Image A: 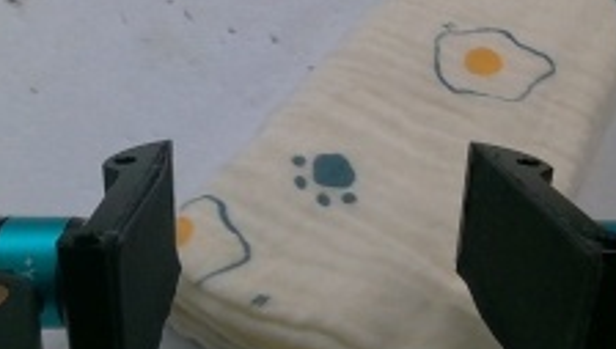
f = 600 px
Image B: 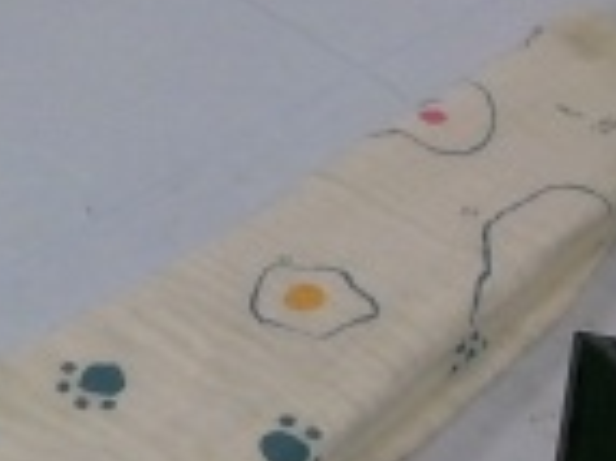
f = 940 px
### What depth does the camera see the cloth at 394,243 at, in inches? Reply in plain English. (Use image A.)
The depth is 5 inches.

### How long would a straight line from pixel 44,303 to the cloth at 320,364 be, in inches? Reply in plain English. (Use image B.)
It's about 3 inches.

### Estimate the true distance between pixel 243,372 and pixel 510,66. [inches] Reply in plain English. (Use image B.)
About 7 inches apart.

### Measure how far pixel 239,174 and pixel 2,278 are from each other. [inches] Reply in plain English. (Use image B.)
Approximately 3 inches.

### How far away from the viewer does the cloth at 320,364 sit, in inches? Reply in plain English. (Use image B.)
Somewhere near 8 inches.

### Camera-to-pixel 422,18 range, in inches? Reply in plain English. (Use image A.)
About 7 inches from the camera.

